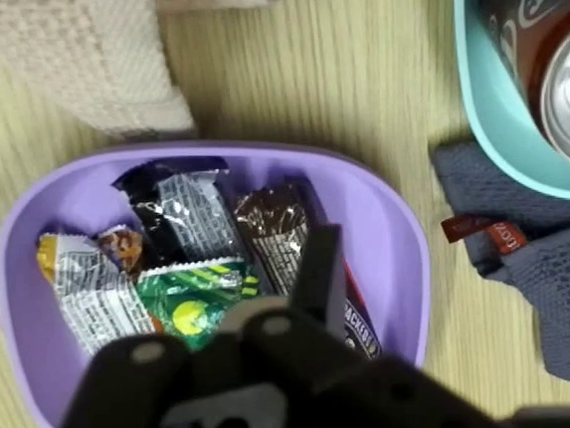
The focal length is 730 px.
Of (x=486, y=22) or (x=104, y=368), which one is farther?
(x=486, y=22)

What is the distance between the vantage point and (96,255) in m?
0.344

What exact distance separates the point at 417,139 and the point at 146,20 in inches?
5.64

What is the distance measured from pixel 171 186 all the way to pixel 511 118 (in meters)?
0.149

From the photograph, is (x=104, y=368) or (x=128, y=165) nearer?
(x=104, y=368)

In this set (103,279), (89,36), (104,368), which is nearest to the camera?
(104,368)

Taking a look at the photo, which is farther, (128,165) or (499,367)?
(499,367)

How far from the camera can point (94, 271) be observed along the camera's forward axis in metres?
0.339

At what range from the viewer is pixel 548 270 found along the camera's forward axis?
12.76 inches

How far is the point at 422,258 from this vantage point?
0.318 m

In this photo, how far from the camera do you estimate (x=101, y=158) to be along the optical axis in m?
0.297

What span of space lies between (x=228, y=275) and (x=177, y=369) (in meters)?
0.207

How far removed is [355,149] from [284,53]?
0.055m

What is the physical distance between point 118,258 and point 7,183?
57 mm

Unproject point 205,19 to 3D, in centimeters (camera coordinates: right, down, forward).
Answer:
(-3.1, -7.9, 29.7)

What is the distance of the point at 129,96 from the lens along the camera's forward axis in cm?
25.6

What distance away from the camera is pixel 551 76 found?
19.5 centimetres

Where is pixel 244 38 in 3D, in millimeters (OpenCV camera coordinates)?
(-16, -72, 300)

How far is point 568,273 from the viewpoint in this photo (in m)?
0.321

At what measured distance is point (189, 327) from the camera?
0.315 meters

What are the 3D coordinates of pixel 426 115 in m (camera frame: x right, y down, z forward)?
(0.063, -0.044, 0.316)

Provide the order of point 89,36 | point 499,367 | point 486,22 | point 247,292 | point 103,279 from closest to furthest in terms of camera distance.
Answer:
point 89,36
point 486,22
point 247,292
point 103,279
point 499,367

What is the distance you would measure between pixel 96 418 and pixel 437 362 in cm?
31.7
